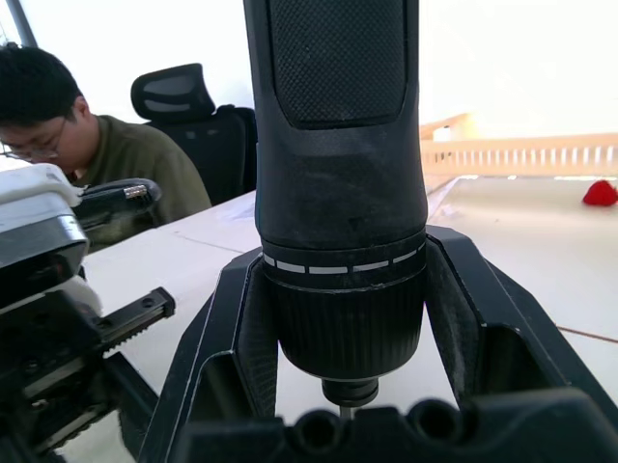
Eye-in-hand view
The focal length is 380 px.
[request] how far is pixel [47, 216] from the textured black electric screwdriver at [339, 144] in real life
[reply] 0.08 metres
[request] How far are pixel [132, 198] and pixel [370, 381] from each other?
[reply] 0.10 metres
[request] Of the two, the textured black electric screwdriver at [339, 144] and pixel [26, 320], which is closest to the camera?
[reply] the textured black electric screwdriver at [339, 144]
[request] i need the depth for pixel [64, 124]
[reply] 0.84 metres
[request] From the camera's point of view, how much farther is pixel [63, 86] than pixel [370, 381]?
[reply] 0.72 metres
